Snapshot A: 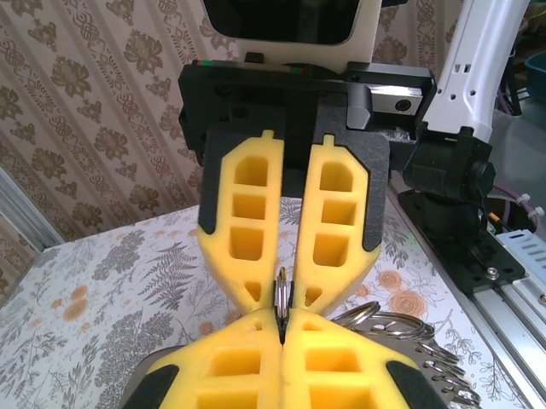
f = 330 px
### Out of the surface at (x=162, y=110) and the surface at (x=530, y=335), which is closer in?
surface at (x=530, y=335)

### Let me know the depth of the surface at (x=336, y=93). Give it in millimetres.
122

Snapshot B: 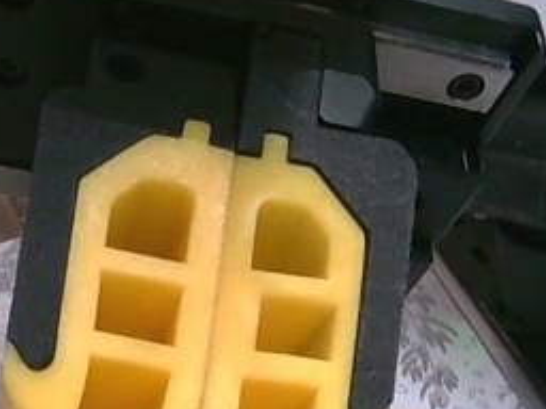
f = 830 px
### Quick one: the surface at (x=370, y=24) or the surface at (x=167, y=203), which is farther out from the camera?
surface at (x=370, y=24)

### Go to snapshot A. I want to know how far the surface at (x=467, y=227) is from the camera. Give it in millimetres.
402

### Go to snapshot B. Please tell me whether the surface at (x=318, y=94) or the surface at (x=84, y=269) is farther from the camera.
surface at (x=318, y=94)

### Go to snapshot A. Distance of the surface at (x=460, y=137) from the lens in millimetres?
339

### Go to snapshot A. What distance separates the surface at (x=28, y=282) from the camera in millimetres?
632

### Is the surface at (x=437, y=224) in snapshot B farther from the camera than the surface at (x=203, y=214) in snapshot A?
Yes

